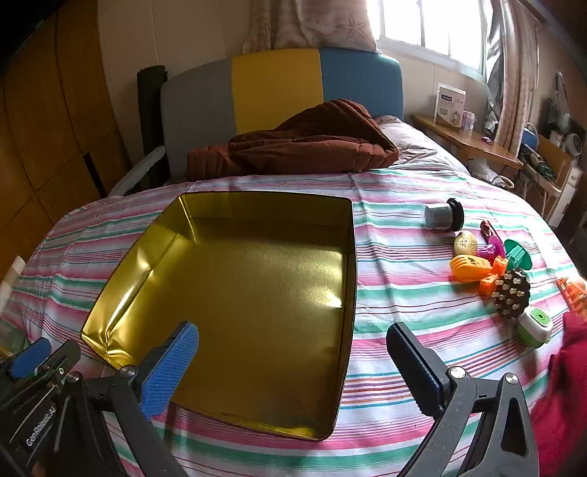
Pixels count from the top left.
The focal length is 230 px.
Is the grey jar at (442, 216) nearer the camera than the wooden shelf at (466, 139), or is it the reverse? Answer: the grey jar
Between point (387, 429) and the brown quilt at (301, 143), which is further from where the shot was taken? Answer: the brown quilt at (301, 143)
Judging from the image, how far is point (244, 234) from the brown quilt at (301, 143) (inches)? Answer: 9.7 inches
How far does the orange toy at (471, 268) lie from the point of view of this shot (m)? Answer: 0.232 meters
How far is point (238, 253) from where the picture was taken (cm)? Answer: 30.2 centimeters
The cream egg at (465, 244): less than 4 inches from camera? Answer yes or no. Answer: no
